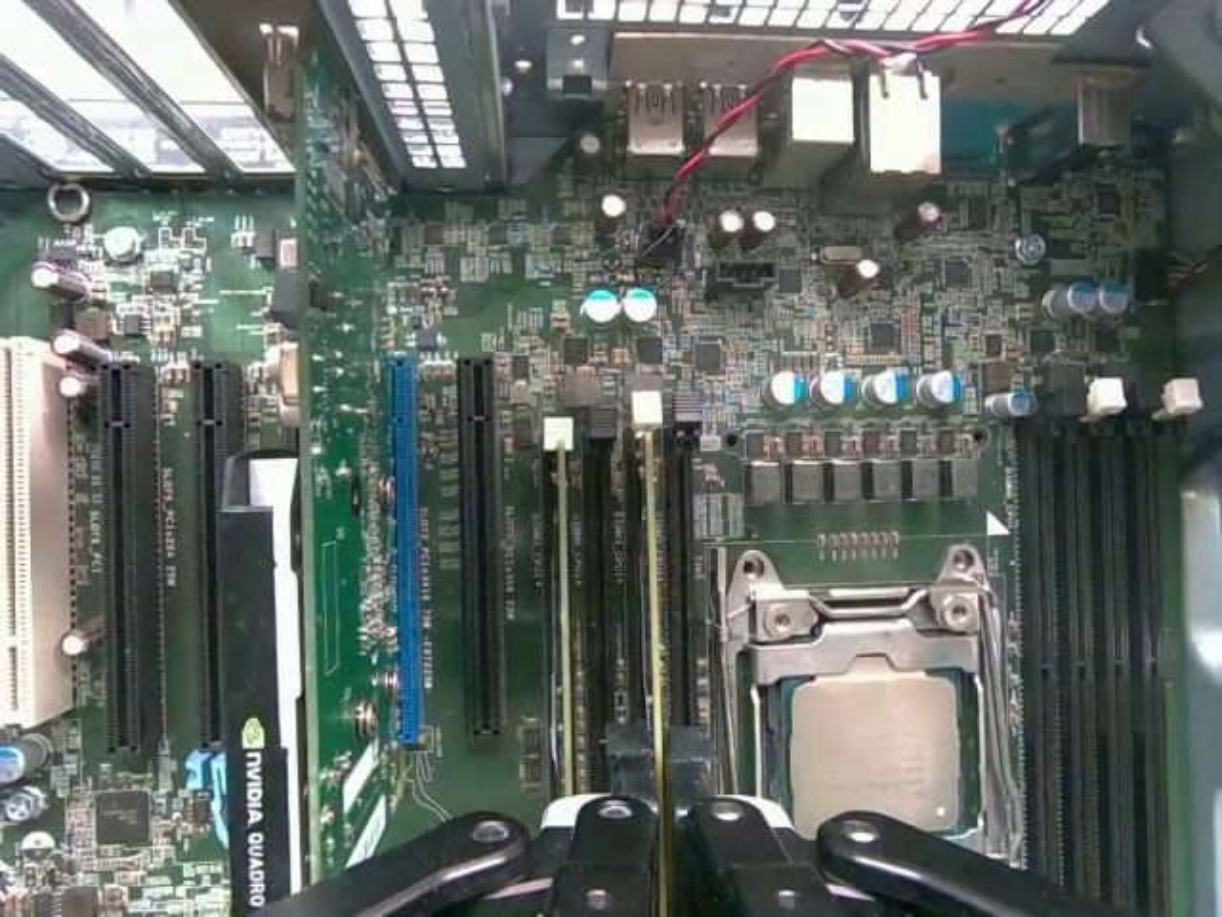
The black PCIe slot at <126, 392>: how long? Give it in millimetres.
88
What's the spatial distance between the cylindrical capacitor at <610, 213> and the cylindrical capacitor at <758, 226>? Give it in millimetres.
36
